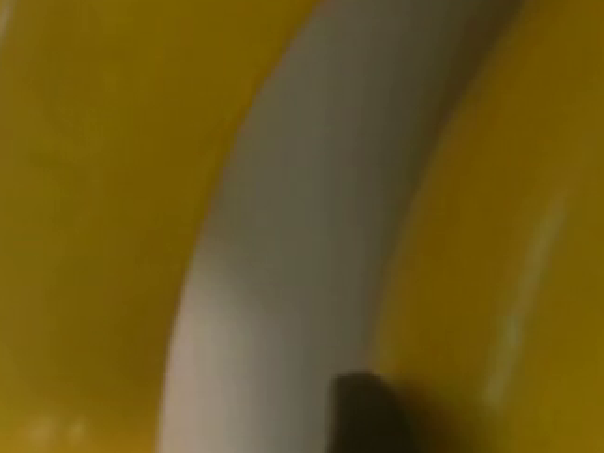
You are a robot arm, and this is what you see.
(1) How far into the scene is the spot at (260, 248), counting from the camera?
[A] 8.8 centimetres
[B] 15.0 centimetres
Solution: [B] 15.0 centimetres
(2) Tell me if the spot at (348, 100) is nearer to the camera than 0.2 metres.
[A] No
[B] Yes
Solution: [B] Yes
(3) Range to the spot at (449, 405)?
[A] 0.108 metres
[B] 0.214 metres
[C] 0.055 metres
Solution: [A] 0.108 metres
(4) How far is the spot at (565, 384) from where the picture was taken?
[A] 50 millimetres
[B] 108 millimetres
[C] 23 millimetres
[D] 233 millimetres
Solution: [B] 108 millimetres
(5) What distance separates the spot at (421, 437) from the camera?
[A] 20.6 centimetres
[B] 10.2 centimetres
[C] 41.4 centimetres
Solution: [B] 10.2 centimetres
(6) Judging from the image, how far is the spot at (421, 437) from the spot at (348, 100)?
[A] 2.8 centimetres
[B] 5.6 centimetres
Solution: [B] 5.6 centimetres
